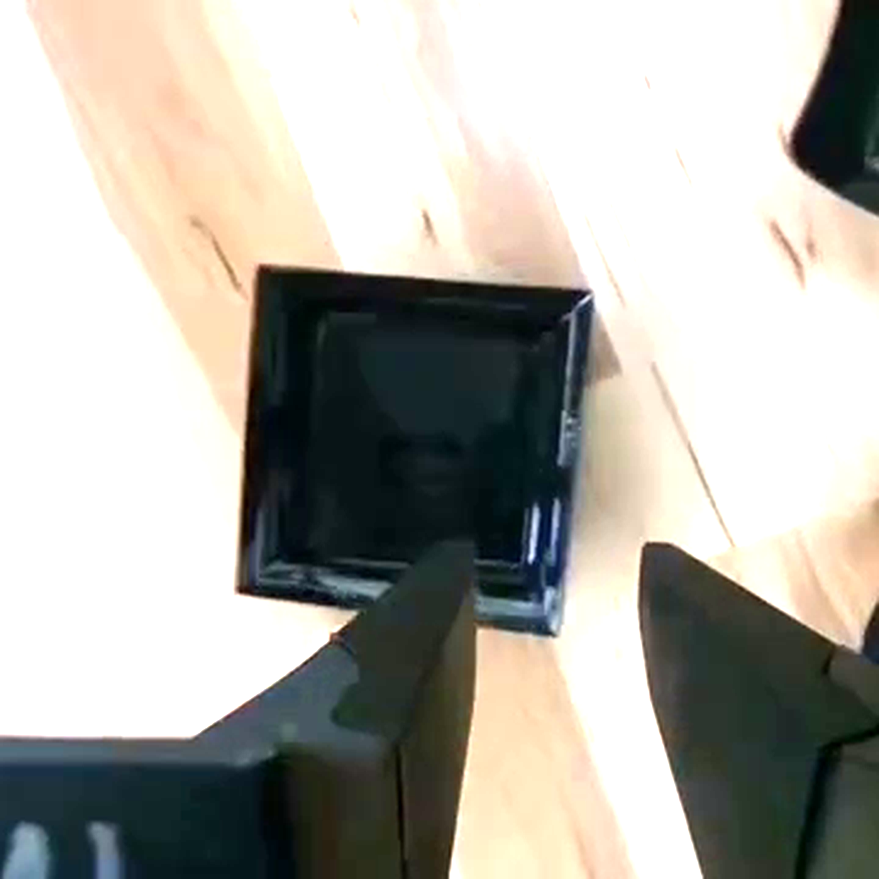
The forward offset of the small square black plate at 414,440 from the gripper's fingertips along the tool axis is 4.6 centimetres.
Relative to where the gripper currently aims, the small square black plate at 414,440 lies 2.7 centimetres left and 0.5 centimetres up.
